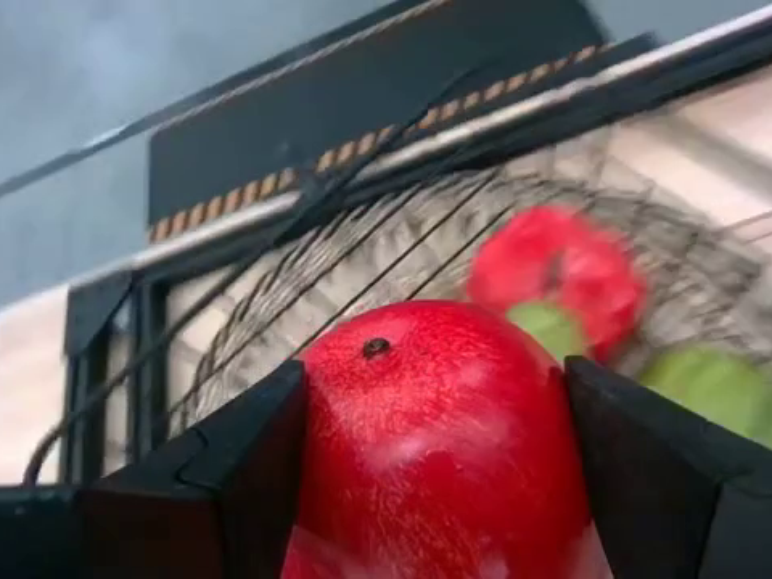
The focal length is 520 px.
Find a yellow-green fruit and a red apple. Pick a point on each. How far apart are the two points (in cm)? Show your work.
Yellow-green fruit: at (706, 378), depth ≈ 17.9 cm
Red apple: at (443, 480), depth ≈ 8.3 cm
Gap across the image ≈ 10.3 cm
Depth gap = 17.9 - 8.3 = 9.6 cm
Total distance = √(gap across the image² + depth gap²) = √(10.3² + 9.6²) = 14.1 cm
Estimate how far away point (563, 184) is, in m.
0.336
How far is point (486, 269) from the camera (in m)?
0.248
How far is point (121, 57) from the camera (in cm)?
222.4
